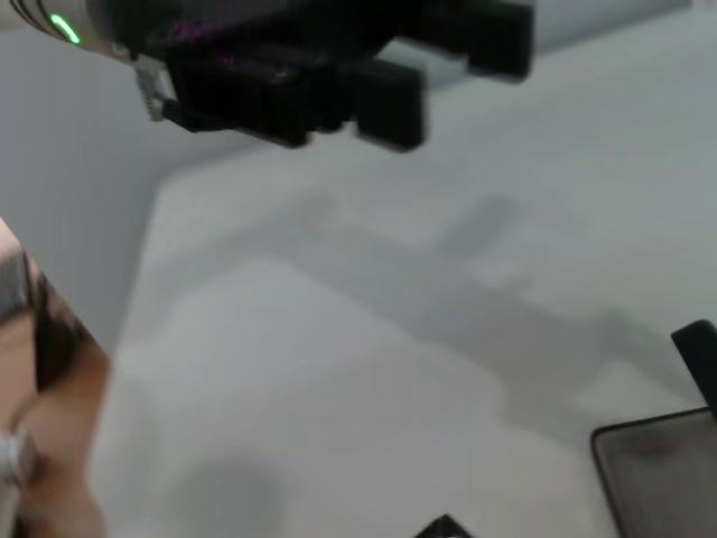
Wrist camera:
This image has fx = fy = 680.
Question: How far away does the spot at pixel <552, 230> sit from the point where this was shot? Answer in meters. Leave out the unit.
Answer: 0.496

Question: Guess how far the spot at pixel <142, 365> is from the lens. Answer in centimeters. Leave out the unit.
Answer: 50.3

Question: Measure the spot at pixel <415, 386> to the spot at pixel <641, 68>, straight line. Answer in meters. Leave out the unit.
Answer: 0.412

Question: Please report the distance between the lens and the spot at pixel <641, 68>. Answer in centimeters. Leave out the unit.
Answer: 64.2

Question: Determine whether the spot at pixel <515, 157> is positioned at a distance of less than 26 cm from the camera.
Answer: no

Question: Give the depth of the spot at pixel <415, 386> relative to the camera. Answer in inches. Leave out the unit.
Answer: 16.5

